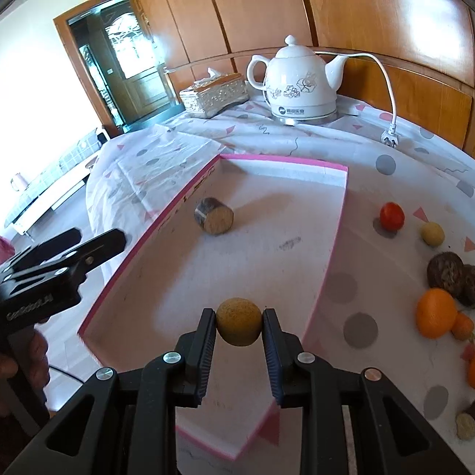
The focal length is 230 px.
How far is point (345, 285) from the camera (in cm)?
17.9
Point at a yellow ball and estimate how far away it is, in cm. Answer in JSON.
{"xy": [239, 320], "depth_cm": 10.6}
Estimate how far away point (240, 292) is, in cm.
19.6
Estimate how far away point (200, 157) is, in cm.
38.1
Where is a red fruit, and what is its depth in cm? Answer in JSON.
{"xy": [392, 216], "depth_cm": 18.6}
